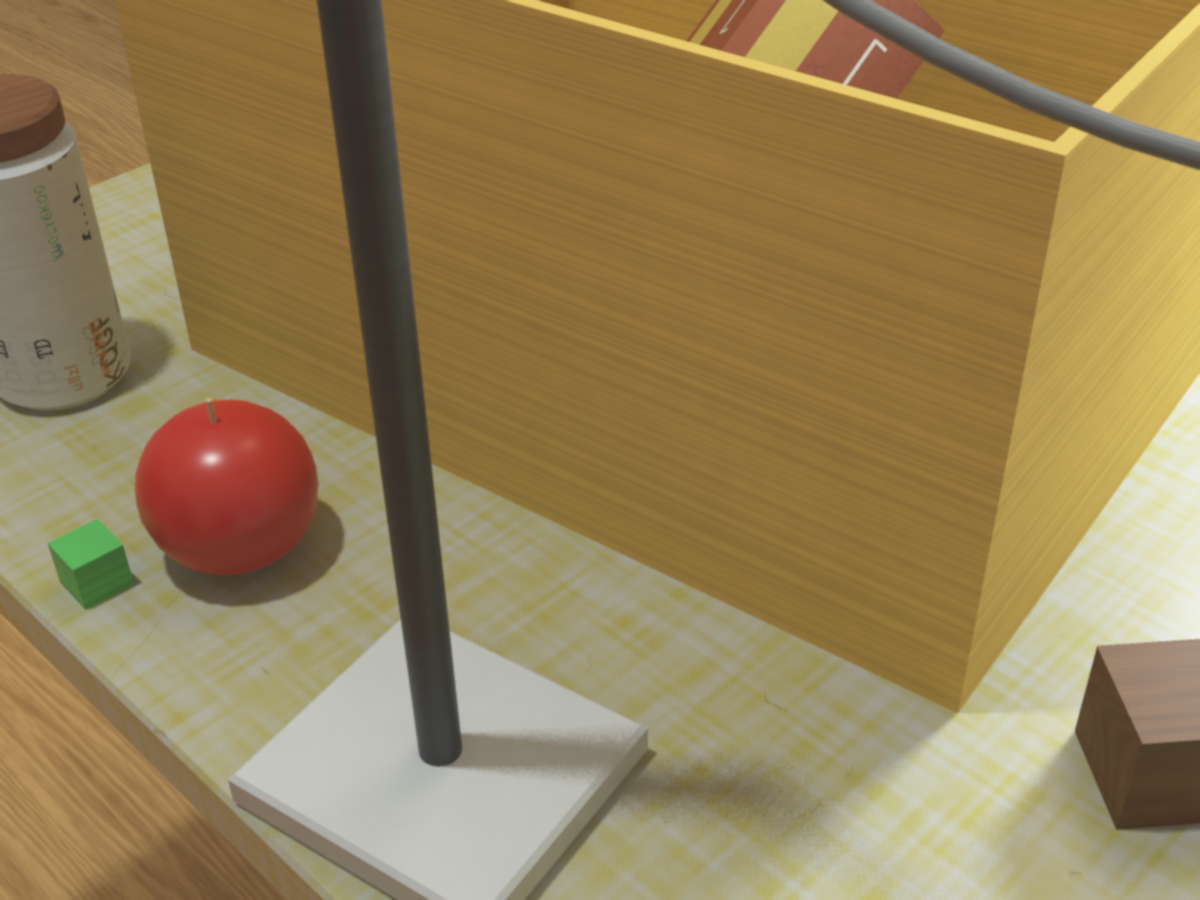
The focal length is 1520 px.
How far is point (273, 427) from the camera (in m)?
0.58
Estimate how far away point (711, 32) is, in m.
0.65
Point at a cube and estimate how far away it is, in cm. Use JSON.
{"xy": [91, 563], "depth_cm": 58.2}
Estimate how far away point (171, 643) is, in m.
0.58
